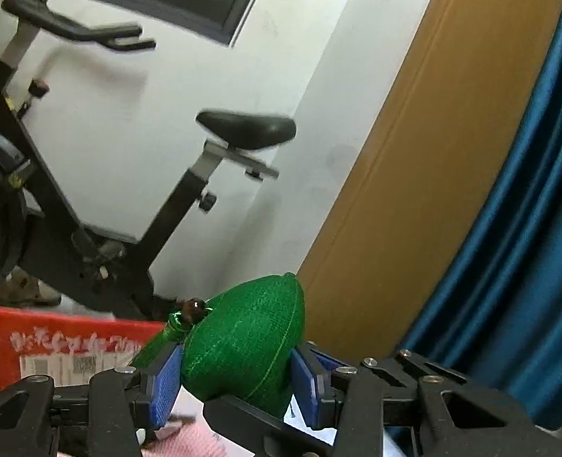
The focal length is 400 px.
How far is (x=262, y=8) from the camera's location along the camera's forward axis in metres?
1.142

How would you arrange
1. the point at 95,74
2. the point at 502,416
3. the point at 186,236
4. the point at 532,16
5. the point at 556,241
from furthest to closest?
1. the point at 186,236
2. the point at 95,74
3. the point at 532,16
4. the point at 556,241
5. the point at 502,416

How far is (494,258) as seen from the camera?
0.803 meters

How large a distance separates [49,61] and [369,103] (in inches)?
37.62

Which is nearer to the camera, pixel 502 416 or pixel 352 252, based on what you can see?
pixel 502 416

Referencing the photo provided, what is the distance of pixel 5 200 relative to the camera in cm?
84.3

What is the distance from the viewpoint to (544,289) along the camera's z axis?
0.619 m

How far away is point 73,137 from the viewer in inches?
43.81

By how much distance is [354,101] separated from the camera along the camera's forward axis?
3.154 feet

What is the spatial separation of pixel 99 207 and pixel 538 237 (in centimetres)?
123.6

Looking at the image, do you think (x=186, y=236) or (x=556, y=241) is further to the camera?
(x=186, y=236)

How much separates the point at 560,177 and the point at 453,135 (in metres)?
0.242

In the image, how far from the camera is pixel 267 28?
1.169 m

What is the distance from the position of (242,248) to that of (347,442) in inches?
49.86

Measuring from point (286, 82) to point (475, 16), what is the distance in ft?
2.285

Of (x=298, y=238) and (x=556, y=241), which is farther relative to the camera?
(x=298, y=238)

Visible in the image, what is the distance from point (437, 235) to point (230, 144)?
1.749 feet

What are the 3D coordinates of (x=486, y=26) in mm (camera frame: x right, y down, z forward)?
(438, -424, 674)

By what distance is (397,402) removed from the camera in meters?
0.090

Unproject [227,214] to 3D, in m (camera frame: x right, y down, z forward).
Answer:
(-0.181, -0.047, 1.347)

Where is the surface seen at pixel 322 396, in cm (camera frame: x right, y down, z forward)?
(1.2, 4.6, 10.4)

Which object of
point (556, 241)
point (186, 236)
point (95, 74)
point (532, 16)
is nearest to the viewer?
point (556, 241)

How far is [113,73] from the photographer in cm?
109.0
